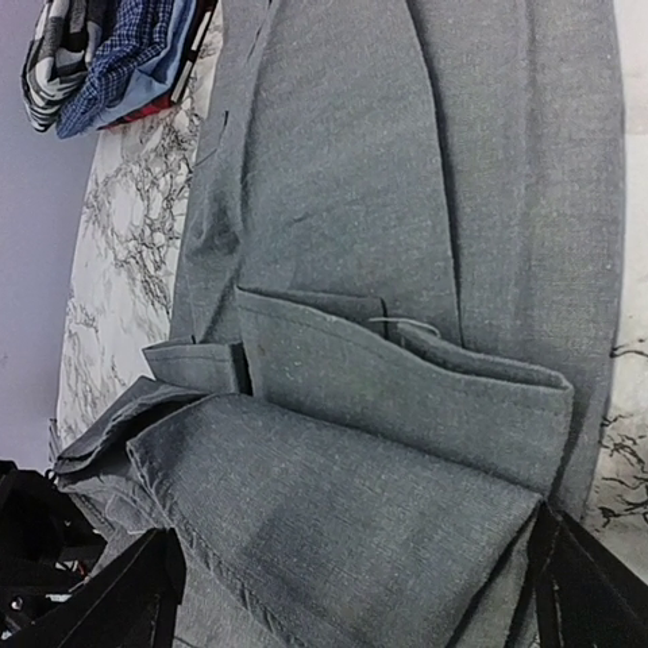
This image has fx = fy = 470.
**In the gripper's own coordinates, how far up or down is the blue checked shirt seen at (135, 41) from its approach axis? A rough figure will do.**
Around 15 cm up, I think.

**Project the fingertip-to-blue checked shirt vector onto the approach axis: how long is it? A rough figure will do.**
It's 28 cm.

**Lateral shift needed to align the end effector with the blue checked shirt? A rough figure will do.**
Around 15 cm left.

